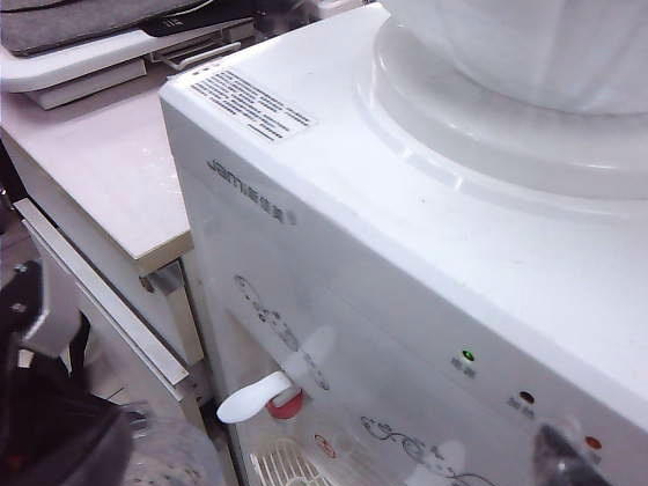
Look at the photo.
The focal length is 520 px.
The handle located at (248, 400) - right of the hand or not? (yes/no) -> No.
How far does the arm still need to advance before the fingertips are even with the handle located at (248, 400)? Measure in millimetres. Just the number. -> 152
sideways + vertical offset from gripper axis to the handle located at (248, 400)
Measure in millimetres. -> 72 left / 179 down
